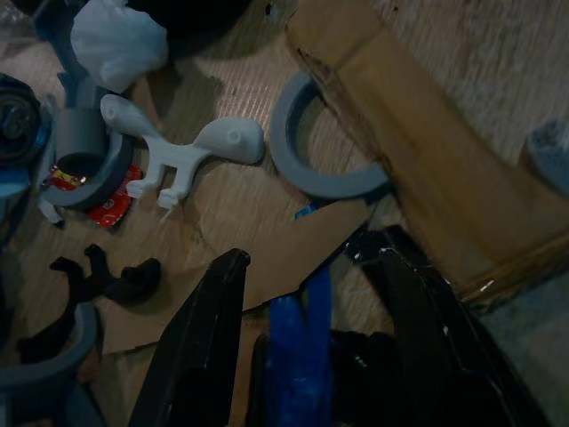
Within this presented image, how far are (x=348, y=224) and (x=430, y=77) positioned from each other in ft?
0.209

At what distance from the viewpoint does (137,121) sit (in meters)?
0.189

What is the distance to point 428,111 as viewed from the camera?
5.25 inches

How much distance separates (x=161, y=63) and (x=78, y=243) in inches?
4.35

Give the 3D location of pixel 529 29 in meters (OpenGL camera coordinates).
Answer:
(0.085, 0.065, -0.131)

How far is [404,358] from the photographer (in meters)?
0.090

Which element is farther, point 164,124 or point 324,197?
point 164,124

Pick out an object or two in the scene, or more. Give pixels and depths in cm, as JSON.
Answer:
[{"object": "white plastic bracket", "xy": [182, 155], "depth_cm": 18.1}, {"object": "blue plastic strip", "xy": [300, 348], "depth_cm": 12.3}]

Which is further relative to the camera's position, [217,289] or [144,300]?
[144,300]

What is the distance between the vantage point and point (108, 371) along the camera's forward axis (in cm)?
17.5

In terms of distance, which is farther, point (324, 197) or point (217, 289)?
point (324, 197)

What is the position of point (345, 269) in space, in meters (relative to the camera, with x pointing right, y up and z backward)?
(0.021, -0.022, -0.138)

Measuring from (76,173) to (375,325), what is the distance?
0.575 ft

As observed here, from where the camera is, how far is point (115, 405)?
0.558 ft

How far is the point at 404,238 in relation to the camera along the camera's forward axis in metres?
0.128

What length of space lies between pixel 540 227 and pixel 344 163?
0.071 meters

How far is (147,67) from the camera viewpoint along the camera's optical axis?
0.609 ft

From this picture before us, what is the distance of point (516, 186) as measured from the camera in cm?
11.5
